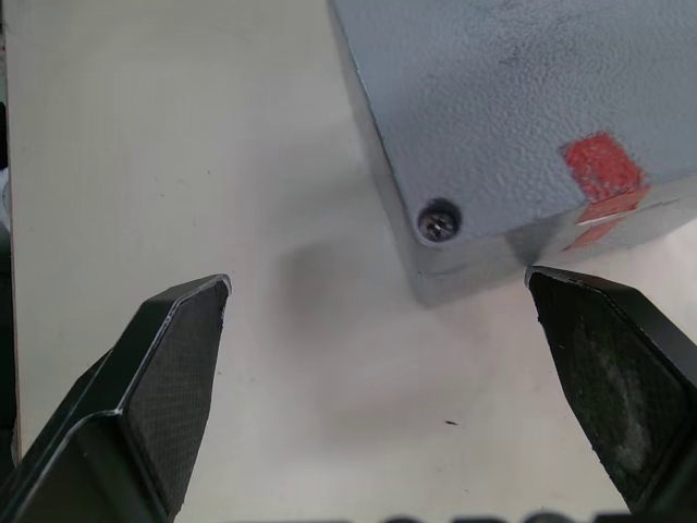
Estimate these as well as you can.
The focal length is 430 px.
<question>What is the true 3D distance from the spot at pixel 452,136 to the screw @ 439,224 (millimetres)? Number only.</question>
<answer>17</answer>
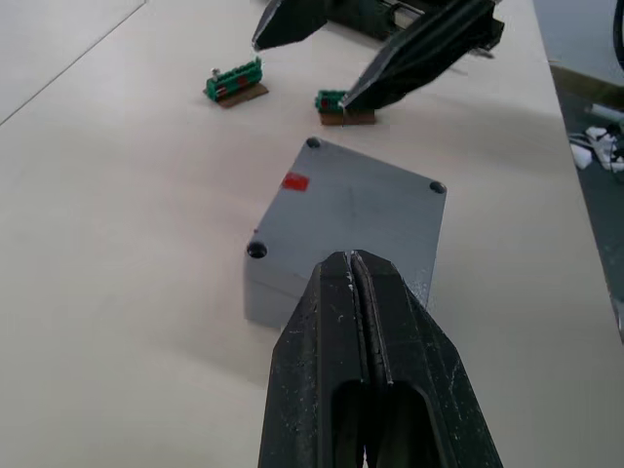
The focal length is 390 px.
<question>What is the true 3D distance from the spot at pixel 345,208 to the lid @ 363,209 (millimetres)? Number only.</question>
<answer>7</answer>
